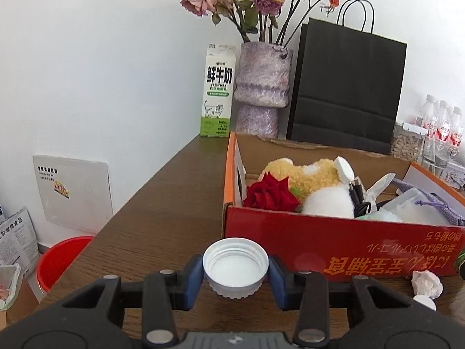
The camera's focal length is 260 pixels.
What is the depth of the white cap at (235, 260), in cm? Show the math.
Real span ≈ 3.5 cm
Edges: (235, 237), (235, 299)
Span in pixels = 299 − 237 = 62 px
Distance = focal length × real span / span in pixels = 260 × 3.5 / 62 = 14.7 cm
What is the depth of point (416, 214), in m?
0.233
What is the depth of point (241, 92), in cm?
56.7
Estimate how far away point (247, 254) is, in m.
0.144
